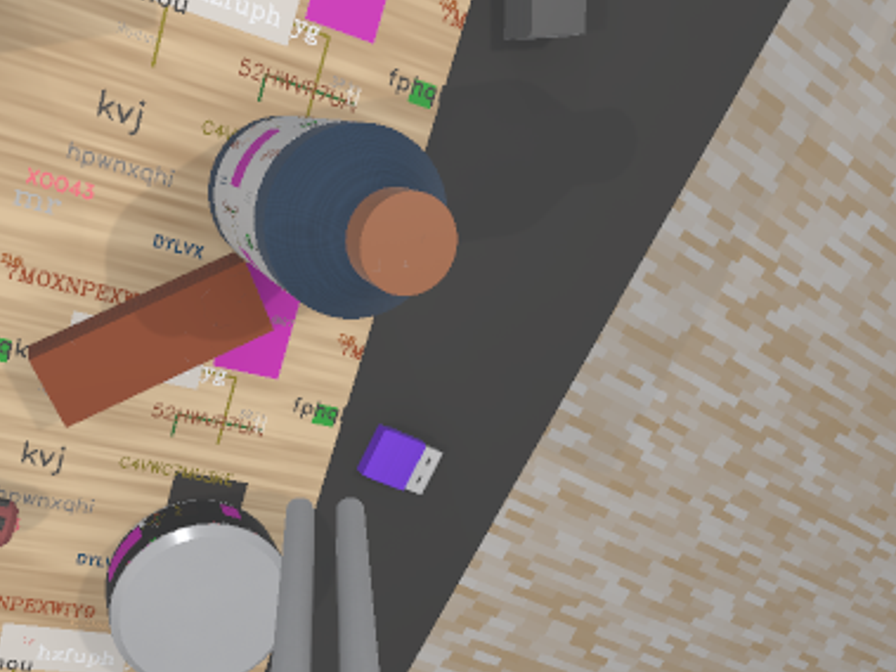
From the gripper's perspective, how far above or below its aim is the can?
14.8 centimetres down.
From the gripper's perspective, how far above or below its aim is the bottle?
3.0 centimetres up.
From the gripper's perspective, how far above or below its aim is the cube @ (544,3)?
9.9 centimetres up.
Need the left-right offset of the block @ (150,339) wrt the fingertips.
7.2 centimetres to the left.
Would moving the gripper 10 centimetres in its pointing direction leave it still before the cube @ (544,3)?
Yes.
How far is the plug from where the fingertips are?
Approximately 31.1 centimetres.
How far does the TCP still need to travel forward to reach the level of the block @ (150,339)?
Approximately 23.9 centimetres.
